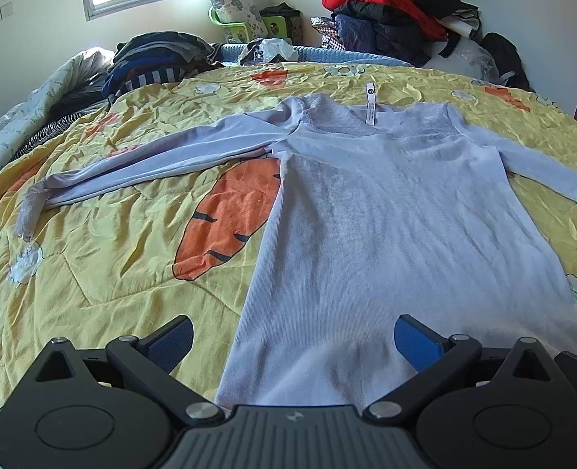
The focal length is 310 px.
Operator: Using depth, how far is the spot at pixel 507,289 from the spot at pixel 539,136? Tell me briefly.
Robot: Around 0.435 m, point to point.
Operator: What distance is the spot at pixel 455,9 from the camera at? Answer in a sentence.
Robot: I'd estimate 1.222 m.
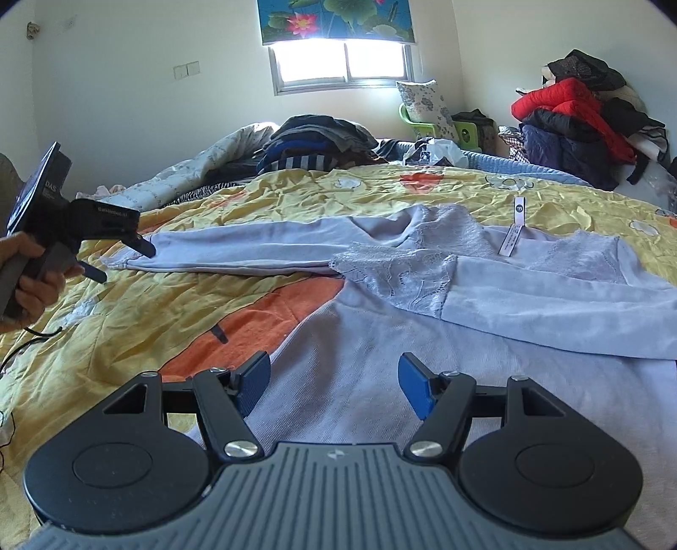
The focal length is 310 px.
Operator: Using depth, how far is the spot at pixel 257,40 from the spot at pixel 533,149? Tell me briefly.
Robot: Around 1.836 m, point to point.
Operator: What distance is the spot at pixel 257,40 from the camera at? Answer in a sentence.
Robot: I'd estimate 1.631 m.
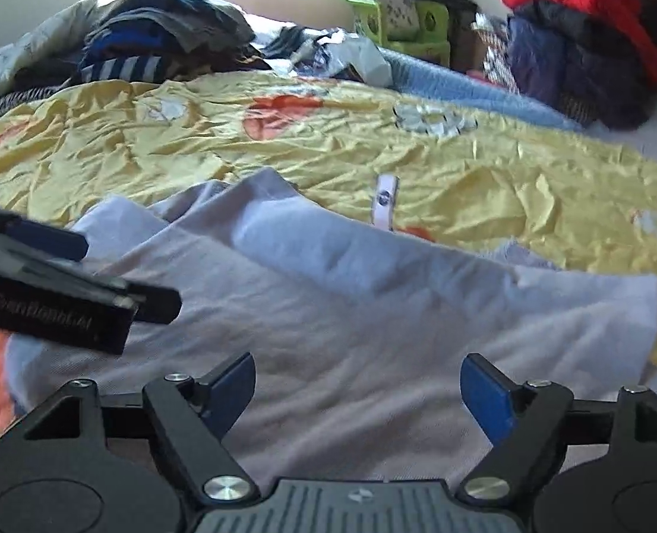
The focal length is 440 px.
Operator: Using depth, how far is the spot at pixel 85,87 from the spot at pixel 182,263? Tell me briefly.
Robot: Around 0.470 m, point to point.
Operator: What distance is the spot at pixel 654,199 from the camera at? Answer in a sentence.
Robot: I'd estimate 0.373 m.
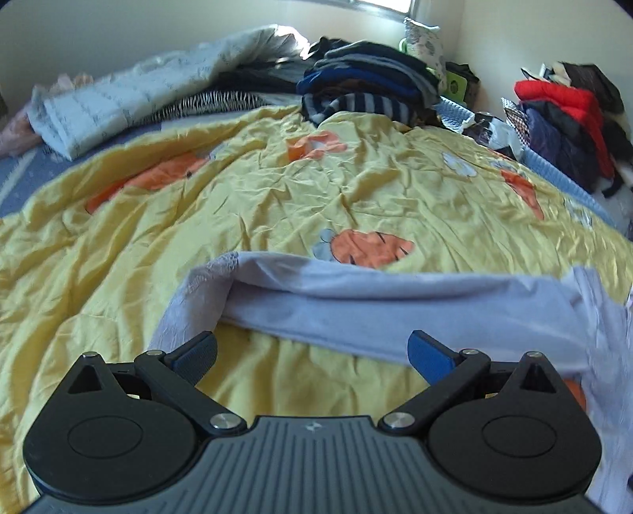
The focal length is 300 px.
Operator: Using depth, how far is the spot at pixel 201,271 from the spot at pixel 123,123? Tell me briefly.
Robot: Around 0.542 m, point to point.
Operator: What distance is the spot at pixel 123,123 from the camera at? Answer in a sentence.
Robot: I'd estimate 0.480 m.
